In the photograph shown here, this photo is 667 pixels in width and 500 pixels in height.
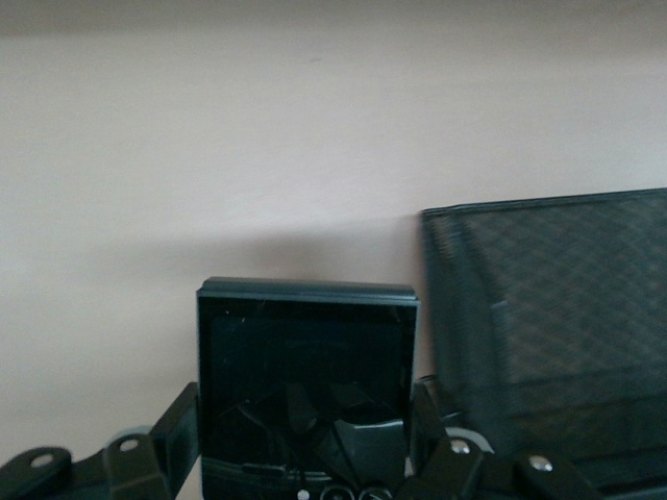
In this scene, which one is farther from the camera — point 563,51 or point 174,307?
point 563,51

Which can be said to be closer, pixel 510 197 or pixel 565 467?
pixel 565 467

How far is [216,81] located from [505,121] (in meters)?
0.23

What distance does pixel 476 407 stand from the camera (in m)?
0.34

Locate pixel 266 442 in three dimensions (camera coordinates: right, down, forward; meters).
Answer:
(-0.024, 0.065, 0.137)

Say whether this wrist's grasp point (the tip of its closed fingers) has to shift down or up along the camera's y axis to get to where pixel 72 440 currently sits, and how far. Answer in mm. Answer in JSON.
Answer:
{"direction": "down", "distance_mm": 84}

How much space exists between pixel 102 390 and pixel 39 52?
0.25m

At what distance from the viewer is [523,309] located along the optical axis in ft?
1.10

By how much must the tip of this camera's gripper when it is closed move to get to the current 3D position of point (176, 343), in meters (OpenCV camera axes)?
(-0.112, 0.011, 0.145)

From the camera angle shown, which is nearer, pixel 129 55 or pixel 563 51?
pixel 129 55

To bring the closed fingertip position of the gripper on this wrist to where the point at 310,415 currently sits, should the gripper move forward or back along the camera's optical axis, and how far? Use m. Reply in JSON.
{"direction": "back", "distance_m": 0.029}

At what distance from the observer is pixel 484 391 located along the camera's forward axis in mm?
335

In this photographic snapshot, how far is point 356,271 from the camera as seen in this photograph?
32.1 cm

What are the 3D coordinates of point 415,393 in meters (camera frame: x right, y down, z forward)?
(0.028, 0.050, 0.141)

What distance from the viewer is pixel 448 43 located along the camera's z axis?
0.32m

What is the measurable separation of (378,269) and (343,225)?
4.5 cm

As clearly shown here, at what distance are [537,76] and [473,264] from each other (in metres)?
0.16

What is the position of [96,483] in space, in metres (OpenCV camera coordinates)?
(-0.060, 0.058, 0.100)

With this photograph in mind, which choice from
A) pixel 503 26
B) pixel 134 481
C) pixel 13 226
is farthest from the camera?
pixel 503 26

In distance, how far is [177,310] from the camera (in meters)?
0.31

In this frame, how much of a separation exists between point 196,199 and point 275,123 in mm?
84

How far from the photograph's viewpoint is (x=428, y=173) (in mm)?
324

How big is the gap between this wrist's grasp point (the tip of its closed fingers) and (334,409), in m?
0.03

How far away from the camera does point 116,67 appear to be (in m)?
0.29

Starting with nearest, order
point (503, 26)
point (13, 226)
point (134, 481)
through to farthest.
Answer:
1. point (134, 481)
2. point (13, 226)
3. point (503, 26)

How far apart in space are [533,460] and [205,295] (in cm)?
10.5

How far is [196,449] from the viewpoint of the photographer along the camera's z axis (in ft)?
0.47
